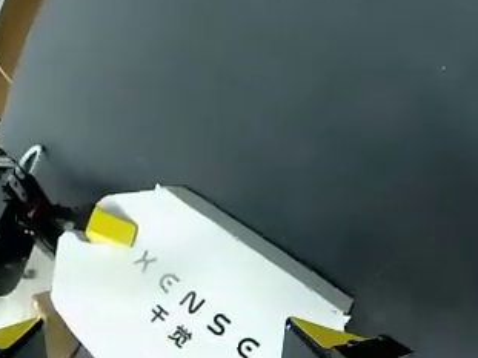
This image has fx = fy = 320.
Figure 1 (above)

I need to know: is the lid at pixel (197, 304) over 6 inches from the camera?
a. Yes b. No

a

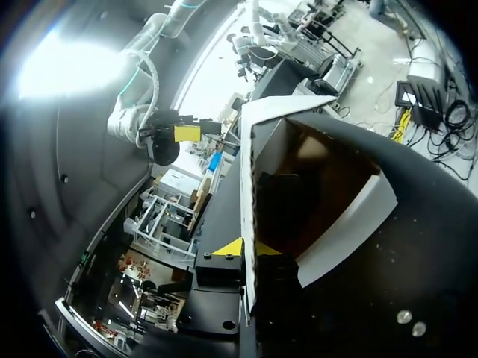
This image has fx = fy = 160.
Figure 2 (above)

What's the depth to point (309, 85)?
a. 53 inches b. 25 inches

a

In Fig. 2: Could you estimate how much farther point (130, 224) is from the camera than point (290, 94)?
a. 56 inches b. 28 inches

a

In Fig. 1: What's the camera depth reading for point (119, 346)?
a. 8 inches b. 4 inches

a

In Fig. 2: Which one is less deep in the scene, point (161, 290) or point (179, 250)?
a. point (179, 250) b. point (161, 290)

b

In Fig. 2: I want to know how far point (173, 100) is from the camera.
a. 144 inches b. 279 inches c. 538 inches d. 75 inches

a

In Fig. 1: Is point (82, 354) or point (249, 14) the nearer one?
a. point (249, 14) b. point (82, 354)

a

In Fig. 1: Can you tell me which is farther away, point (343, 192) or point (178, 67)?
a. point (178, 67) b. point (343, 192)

a

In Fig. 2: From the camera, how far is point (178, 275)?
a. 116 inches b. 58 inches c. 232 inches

a

